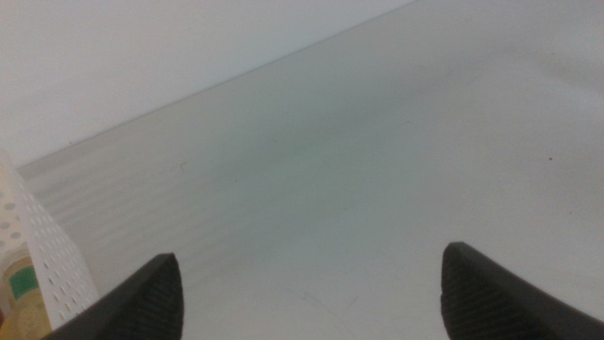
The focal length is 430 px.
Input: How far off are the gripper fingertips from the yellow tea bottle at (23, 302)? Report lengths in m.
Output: 0.328 m.
